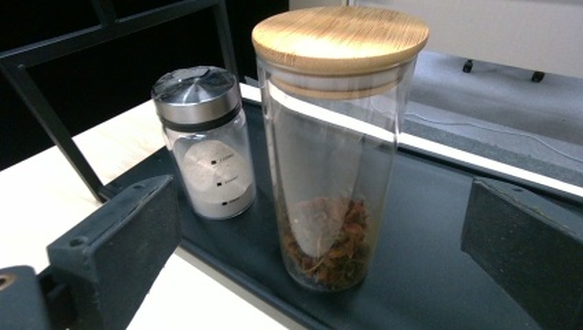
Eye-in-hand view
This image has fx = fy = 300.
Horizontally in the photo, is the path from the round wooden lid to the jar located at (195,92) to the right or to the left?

left

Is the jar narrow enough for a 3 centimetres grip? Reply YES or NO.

NO

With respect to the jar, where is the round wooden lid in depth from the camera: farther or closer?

closer

